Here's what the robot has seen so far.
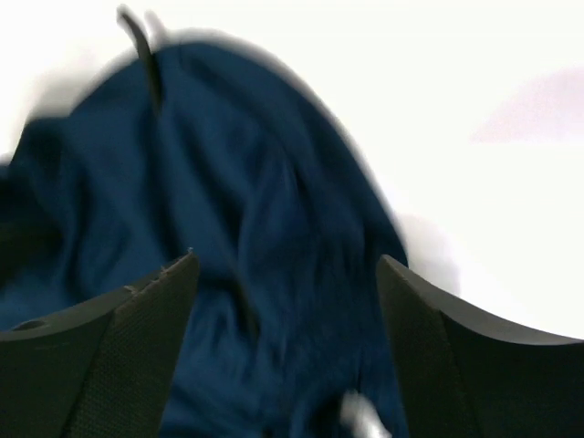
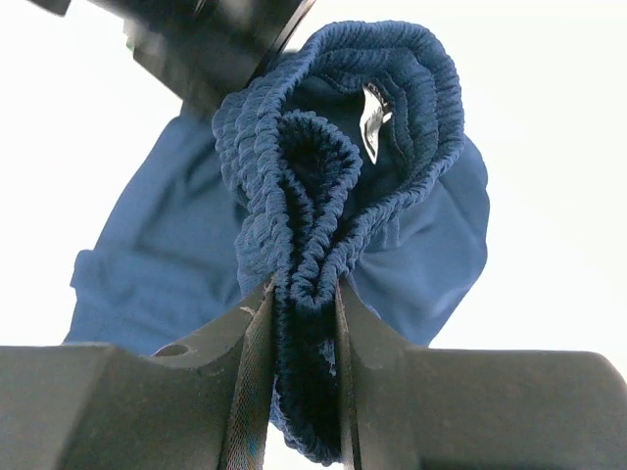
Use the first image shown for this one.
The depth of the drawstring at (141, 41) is 20.1 centimeters.
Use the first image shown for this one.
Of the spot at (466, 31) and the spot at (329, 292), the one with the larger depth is the spot at (329, 292).
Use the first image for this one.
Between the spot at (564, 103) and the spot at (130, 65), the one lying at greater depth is the spot at (130, 65).
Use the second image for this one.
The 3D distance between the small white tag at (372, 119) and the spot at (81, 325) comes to 26.9 centimeters.
